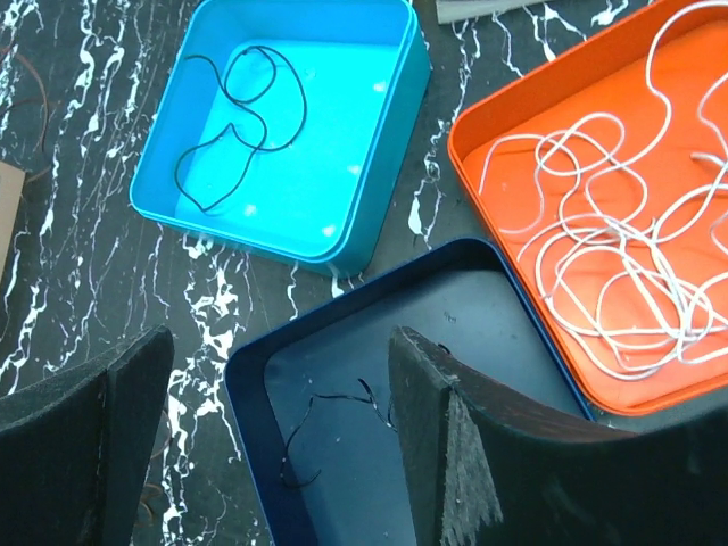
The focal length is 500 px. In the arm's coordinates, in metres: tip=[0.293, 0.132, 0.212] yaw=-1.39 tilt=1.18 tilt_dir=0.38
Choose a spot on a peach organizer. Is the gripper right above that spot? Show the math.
Peach organizer: at (590, 82)
Going straight down, the gripper lands at: (414, 374)
Gap right in the picture ≈ 0.124 m
Gap up in the picture ≈ 0.173 m
Picture right, in the arm's axes = (cos(yaw), sin(yaw)) = (cos(-1.39), sin(-1.39)) = (0.180, -0.984)
Picture up, in the arm's axes = (-sin(yaw), cos(yaw)) = (0.984, 0.180)
Move = gap right × picture right + gap up × picture up = 0.124 × (0.180, -0.984) + 0.173 × (0.984, 0.180) = (0.193, -0.091) m
Goal = tip + move = (0.293, 0.132) + (0.193, -0.091) = (0.486, 0.041) m
Length of the move = √(0.193² + (-0.091)²) = 0.213 m
Lined up (within 0.02 m)? 0.213 ≥ 0.02, so no
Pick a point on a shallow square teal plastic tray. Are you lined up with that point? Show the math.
Shallow square teal plastic tray: at (303, 211)
Going straight down, the gripper lands at: (414, 374)
Gap right in the picture ≈ -0.076 m
Gap up in the picture ≈ 0.125 m
Picture right, in the arm's axes = (cos(yaw), sin(yaw)) = (cos(-1.39), sin(-1.39)) = (0.180, -0.984)
Picture up, in the arm's axes = (-sin(yaw), cos(yaw)) = (0.984, 0.180)
Move = gap right × picture right + gap up × picture up = -0.076 × (0.180, -0.984) + 0.125 × (0.984, 0.180) = (0.109, 0.097) m
Goal = tip + move = (0.293, 0.132) + (0.109, 0.097) = (0.402, 0.229) m
Length of the move = √(0.109² + 0.097²) = 0.146 m
Lined up (within 0.02 m)? 0.146 ≥ 0.02, so no
